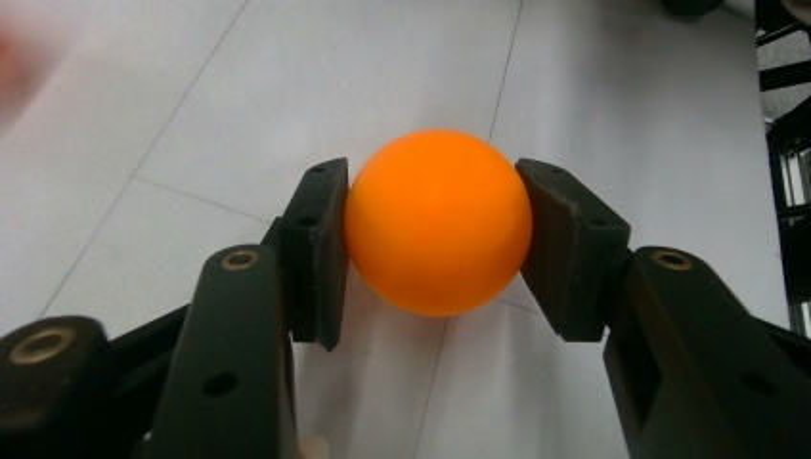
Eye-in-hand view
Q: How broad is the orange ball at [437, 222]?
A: 3.5 cm.
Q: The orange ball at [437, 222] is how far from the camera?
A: 6.9 cm.
